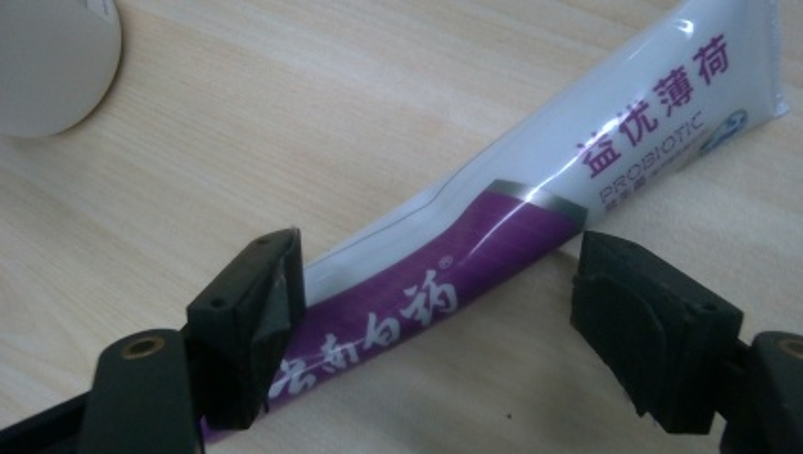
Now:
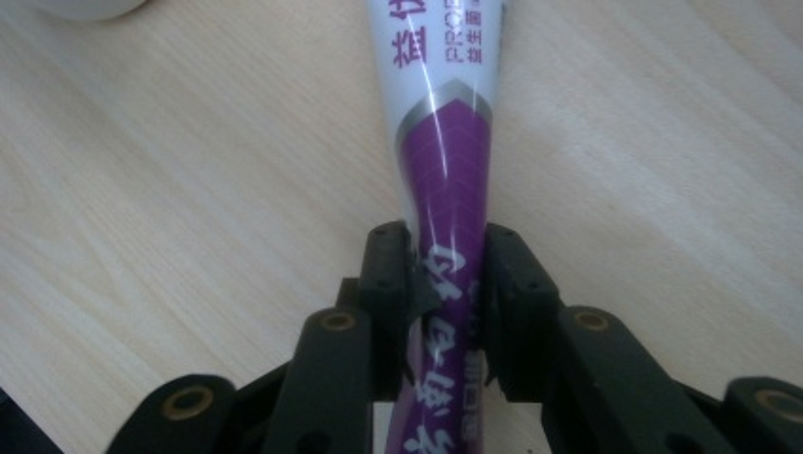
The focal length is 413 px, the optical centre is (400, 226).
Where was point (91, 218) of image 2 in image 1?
[65, 303]
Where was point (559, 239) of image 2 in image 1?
hidden
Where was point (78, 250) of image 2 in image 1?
[54, 337]
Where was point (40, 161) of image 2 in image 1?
[18, 265]
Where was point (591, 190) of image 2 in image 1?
[485, 144]
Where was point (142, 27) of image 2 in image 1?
[94, 129]
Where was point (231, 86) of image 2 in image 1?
[170, 152]
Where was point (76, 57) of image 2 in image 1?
[44, 168]
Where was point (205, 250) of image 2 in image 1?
[166, 302]
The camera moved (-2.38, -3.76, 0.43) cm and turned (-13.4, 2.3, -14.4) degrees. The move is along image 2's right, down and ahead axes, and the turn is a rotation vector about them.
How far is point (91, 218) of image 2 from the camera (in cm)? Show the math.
Same point in image 1: (65, 303)
Lens distortion: small
With the camera's turn undone = (65, 303) rotated by (13.4, -2.3, 14.4) degrees = (37, 116)
Shift in y = 116 − 218 = -102 px
Pixels from centre = 116 − 226 = -110 px
Depth = (focal length × move down − pixels from centre × move ahead) ÷ shift = (413 × (-3.76) − (-110) × 0.43) ÷ (-102) = (-1552.88 − (-47.3)) ÷ (-102) = -1505.58 ÷ (-102) = 14.8 cm
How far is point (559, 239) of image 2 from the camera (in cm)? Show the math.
Same point in image 1: hidden, so can't triangulate
Estimated depth ≈ 12.0 cm
